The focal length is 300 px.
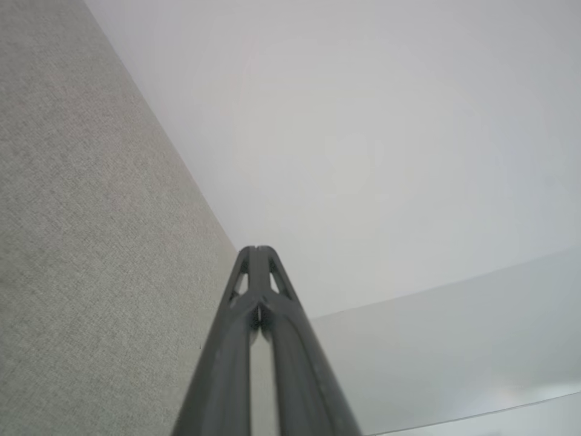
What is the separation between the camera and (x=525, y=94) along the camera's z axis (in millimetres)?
454

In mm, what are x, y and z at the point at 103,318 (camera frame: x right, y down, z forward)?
(-123, 67, 182)

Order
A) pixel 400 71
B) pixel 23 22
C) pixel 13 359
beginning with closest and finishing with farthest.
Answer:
pixel 13 359 < pixel 23 22 < pixel 400 71

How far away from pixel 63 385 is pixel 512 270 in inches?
30.88

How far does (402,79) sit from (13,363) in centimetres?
51.7

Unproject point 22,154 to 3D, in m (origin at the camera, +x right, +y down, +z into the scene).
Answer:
(-0.166, -0.039, 0.161)

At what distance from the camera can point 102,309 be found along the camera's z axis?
18.4 cm

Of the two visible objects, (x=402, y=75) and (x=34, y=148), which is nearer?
(x=34, y=148)

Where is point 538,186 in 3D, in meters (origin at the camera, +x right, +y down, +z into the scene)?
(0.437, -0.055, 0.551)

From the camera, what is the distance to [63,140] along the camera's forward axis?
0.639 ft

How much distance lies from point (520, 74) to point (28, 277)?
0.606 m

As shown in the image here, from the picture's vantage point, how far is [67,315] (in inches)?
6.30

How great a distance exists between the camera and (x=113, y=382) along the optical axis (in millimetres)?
175

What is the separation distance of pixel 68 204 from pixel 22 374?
0.103 metres

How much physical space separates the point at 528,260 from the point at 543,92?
354mm

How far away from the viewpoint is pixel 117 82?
0.948ft

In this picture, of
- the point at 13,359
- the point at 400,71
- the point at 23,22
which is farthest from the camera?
the point at 400,71

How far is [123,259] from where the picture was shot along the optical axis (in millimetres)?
212

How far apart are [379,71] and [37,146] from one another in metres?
0.434

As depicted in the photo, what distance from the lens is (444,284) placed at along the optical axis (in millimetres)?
687

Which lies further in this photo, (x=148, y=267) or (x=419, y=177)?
(x=419, y=177)

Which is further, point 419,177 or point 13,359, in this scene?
point 419,177

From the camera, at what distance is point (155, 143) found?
1.050 ft
